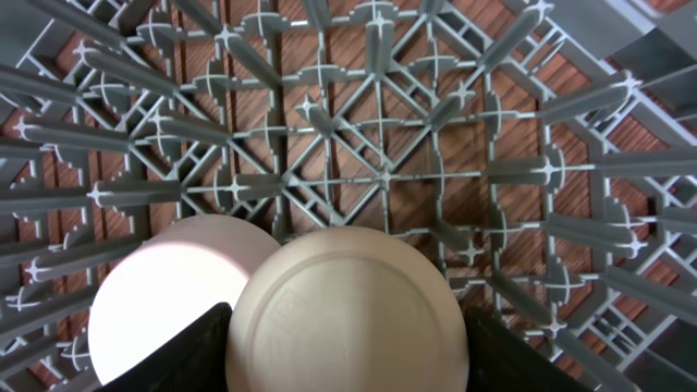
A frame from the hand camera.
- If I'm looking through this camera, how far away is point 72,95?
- 25.2 cm
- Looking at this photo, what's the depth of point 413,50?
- 24.5 cm
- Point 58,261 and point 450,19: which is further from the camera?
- point 450,19
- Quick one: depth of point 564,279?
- 21.7 cm
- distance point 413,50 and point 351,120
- 6.5 cm
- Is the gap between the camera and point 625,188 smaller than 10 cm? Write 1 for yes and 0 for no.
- 0
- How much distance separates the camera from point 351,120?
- 24.9 cm
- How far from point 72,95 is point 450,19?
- 27.2 cm
